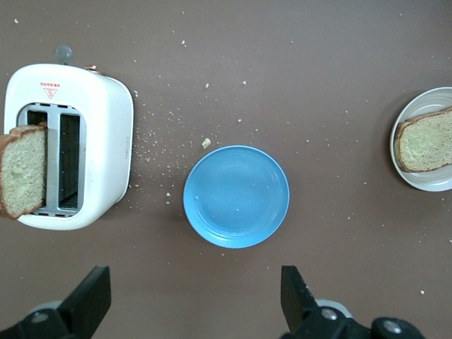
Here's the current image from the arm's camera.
Of the two sideways gaps around the toaster, is the gap to the left border the smaller one?
A. no
B. yes
B

From the camera's view, to which side is the gripper displaced from the toaster, left or right?
A. right
B. left
A

